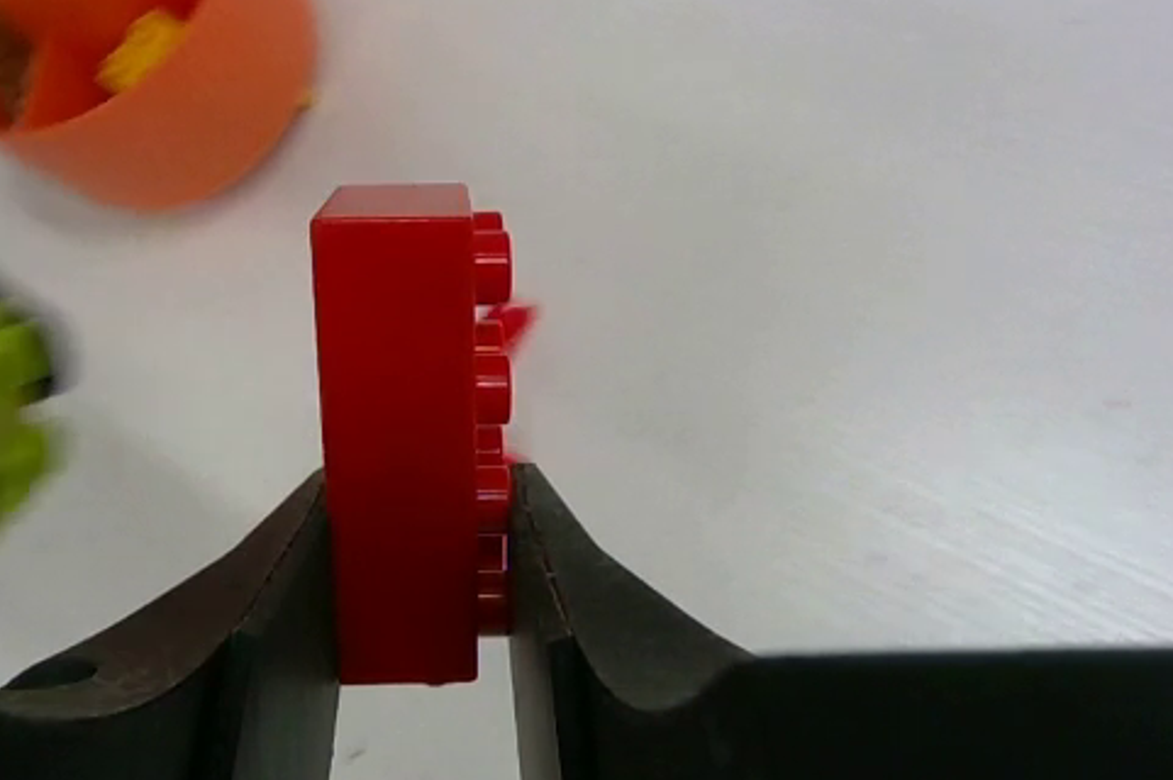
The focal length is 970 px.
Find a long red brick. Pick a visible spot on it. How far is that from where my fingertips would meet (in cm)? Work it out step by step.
Where the fingertips would meet: at (429, 487), depth ~ 14.9 cm
Long red brick: at (398, 418), depth ~ 11.9 cm
Forward = object depth - fingertip depth = 11.9 - 14.9 = -3.0 cm
Right of the fingertips ~ -0.3 cm
Down from the fingertips ~ -1.2 cm
Distance = sqrt(forward**2 + right**2 + down**2) = sqrt((-3.0)**2 + (-0.3)**2 + (-1.2)**2) = 3.2 cm
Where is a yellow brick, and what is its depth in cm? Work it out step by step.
Pixel: (142, 54)
Edges: (104, 87), (173, 18)
Size in the image = sqrt((173 - 104)**2 + (87 - 18)**2) = 98 px
Actual size ~ 3.6 cm
Distance from the camera = focal length * actual size / size in the image = 970 * 3.6 / 98 = 35.6 cm
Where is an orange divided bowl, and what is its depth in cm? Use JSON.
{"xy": [179, 110], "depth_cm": 35.6}
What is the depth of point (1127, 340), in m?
0.307
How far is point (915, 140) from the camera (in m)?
0.345
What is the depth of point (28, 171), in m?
0.468
